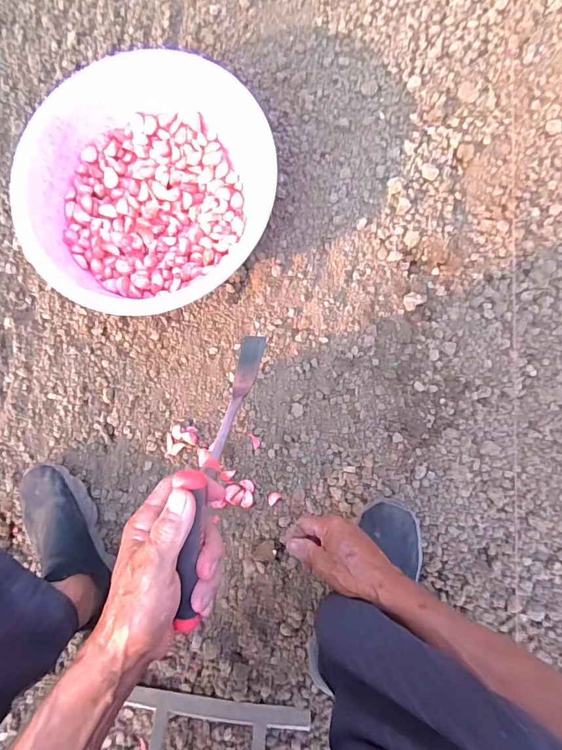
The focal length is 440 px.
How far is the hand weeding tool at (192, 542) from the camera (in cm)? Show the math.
Edge pixels: (250, 336), (179, 631)
Actual span across the view ≈ 29.9 cm
Span in the image = √((250 - 179)² + (631 - 336)²) = 303 px
Depth = focal length · actual span / span in the image = 440 · 29.9 / 303 = 43.4 cm
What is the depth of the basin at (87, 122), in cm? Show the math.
Edge pixels: (8, 185), (276, 185)
Actual span across the view ≈ 41.0 cm
Span in the image = 276 - 8 = 268 px
Depth = focal length · actual span / span in the image = 440 · 41.0 / 268 = 67.3 cm
